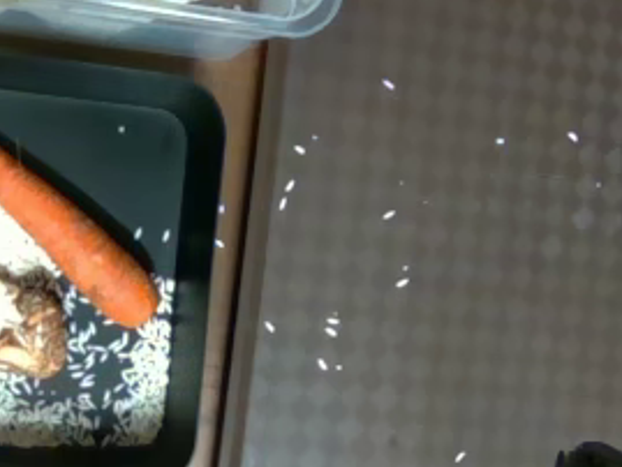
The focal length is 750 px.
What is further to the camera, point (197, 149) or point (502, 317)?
point (502, 317)

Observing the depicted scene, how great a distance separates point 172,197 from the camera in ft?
1.198

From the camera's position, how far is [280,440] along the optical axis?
1.262 feet

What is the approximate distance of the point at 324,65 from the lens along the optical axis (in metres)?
0.391

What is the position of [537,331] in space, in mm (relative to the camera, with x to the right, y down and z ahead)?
(121, 53, 433)

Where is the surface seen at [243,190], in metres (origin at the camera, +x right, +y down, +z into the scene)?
(-0.035, -0.022, 0.377)

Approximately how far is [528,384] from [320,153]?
0.565 ft

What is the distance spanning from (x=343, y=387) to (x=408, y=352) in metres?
0.040

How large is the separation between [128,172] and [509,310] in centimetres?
21.9

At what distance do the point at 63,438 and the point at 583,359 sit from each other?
11.22 inches

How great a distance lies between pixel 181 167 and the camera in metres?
0.367

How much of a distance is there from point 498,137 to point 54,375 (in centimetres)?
26.4

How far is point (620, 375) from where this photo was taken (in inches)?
17.77

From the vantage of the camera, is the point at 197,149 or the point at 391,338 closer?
the point at 197,149

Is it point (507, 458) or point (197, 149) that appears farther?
point (507, 458)

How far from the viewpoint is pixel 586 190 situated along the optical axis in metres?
0.443

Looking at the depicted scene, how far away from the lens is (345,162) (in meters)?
0.395

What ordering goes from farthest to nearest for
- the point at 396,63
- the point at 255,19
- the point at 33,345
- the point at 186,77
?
the point at 396,63 > the point at 186,77 > the point at 33,345 > the point at 255,19

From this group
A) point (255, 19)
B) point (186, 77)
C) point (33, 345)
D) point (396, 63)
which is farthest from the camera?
point (396, 63)

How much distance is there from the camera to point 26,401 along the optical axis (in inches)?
13.47

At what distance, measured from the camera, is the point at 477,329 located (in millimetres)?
421

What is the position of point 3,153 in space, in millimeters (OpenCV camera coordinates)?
(-139, -36, 324)

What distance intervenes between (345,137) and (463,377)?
143 mm
